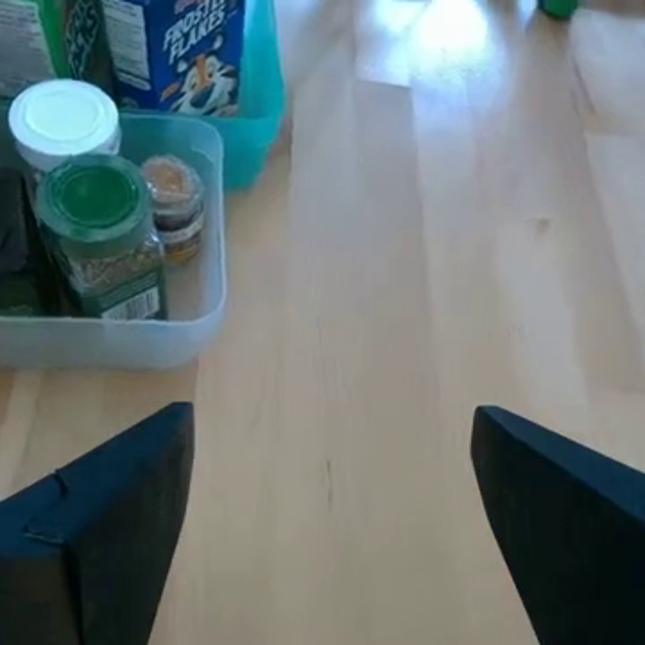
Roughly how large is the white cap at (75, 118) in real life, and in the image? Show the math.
Physical size: about 4.4 cm
Edges: (13, 134), (115, 108)
Size in the image = sqrt((115 - 13)^2 + (134 - 108)^2) = 105 px
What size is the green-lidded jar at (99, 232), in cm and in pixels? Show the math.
Physical size: about 7.5 cm
Edges: (81, 155), (121, 319)
Size in the image = sqrt((121 - 81)^2 + (319 - 155)^2) = 169 px
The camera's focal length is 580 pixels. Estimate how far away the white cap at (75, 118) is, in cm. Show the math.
Depth = focal length * physical size / size in the image = 580 * 4.4 / 105 = 24.3 cm
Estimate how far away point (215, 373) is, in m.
0.319
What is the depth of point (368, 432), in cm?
31.8
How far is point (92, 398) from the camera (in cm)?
30.2
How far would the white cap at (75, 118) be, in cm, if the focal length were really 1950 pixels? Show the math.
Depth = focal length * physical size / size in the image = 1950 * 4.4 / 105 = 81.7 cm
